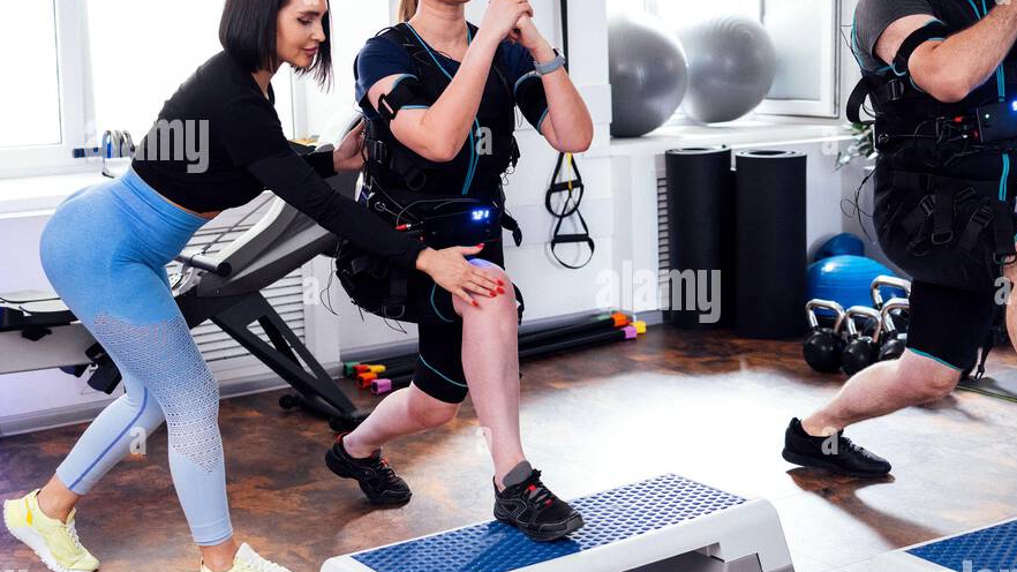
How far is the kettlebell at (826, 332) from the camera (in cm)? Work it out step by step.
Edges: (828, 300), (821, 374)
Physical size ≈ 28.4 cm
Size in the image = √((828 - 821)² + (374 - 300)²) = 74 px
Focal length ≈ 1480 px
Depth = focal length × physical size / size in the image = 1480 × 28.4 / 74 = 568.0 cm
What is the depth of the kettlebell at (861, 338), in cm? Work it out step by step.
Edges: (855, 306), (848, 377)
Physical size ≈ 26.6 cm
Size in the image = √((855 - 848)² + (377 - 306)²) = 71 px
Depth = focal length × physical size / size in the image = 1480 × 26.6 / 71 = 554.5 cm
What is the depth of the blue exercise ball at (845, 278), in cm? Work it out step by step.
Edges: (807, 274), (894, 274)
Physical size ≈ 38.0 cm
Size in the image = 894 - 807 = 87 px
Depth = focal length × physical size / size in the image = 1480 × 38.0 / 87 = 646.4 cm
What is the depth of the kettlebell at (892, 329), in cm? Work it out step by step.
Edges: (896, 296), (890, 359)
Physical size ≈ 23.6 cm
Size in the image = √((896 - 890)² + (359 - 296)²) = 63 px
Depth = focal length × physical size / size in the image = 1480 × 23.6 / 63 = 554.4 cm
